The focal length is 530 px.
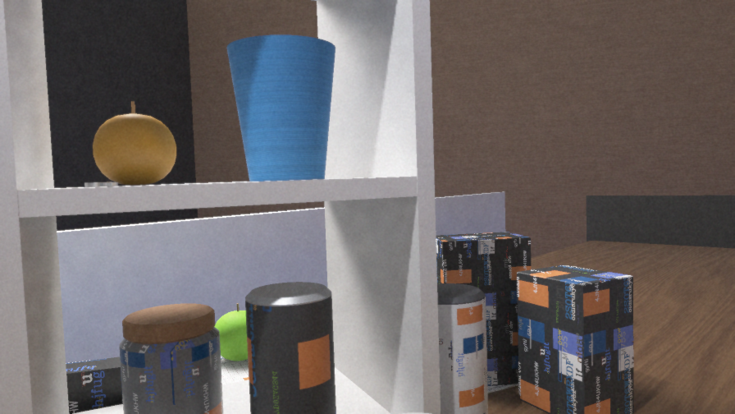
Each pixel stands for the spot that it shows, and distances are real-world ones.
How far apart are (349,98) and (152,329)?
266 millimetres

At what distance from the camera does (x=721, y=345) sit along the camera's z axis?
0.662m

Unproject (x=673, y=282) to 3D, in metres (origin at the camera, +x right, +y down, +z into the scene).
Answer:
(0.590, 0.145, 1.033)

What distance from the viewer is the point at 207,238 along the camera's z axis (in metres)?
1.032

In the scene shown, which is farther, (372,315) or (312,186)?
(372,315)

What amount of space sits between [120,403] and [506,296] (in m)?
0.397

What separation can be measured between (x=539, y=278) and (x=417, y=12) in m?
0.259

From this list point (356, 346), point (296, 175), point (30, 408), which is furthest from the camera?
point (356, 346)

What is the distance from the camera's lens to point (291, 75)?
0.394 meters

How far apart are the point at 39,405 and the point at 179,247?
67.9 centimetres

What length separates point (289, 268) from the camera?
1180 mm

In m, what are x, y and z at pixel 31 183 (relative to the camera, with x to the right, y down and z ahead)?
(-0.219, -0.015, 0.349)

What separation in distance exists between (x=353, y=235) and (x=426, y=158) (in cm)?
14.3

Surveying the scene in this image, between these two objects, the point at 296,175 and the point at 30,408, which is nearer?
the point at 30,408

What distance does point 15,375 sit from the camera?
0.298m

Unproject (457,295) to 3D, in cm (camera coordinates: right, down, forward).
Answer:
(7.5, 7.3, 44.5)

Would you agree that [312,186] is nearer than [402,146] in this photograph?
Yes

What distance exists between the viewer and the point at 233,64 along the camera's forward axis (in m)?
0.408

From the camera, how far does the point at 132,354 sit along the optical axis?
40.0 centimetres

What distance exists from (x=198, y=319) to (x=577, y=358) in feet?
1.037

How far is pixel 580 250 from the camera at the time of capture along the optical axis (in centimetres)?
148.2

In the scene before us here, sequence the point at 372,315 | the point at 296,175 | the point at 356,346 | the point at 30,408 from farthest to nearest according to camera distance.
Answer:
1. the point at 356,346
2. the point at 372,315
3. the point at 296,175
4. the point at 30,408

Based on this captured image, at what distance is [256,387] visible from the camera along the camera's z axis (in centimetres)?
39.3
